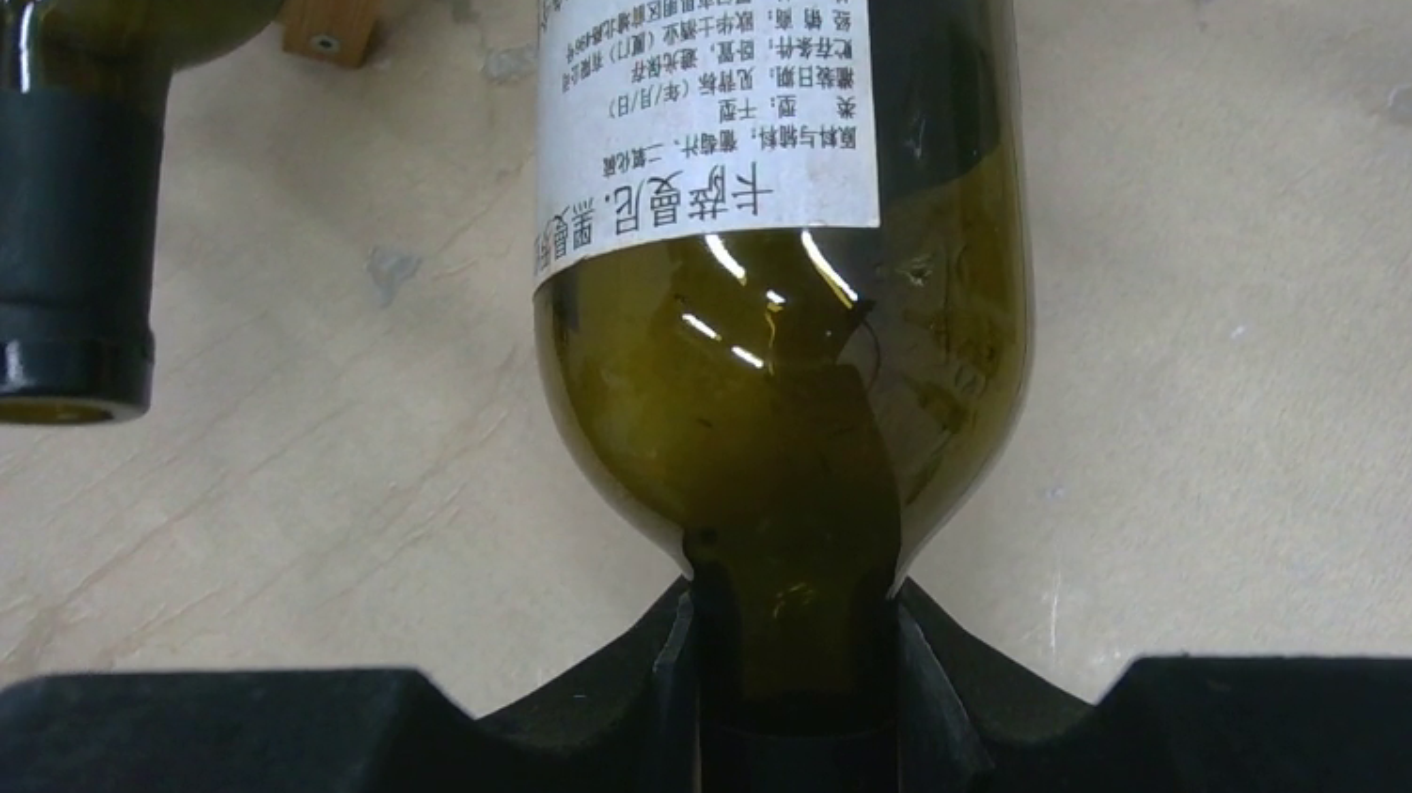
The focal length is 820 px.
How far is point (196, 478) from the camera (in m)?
0.23
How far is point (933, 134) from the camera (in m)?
0.10
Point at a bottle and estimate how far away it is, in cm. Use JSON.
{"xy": [783, 265], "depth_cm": 9.2}
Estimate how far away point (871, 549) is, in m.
0.10
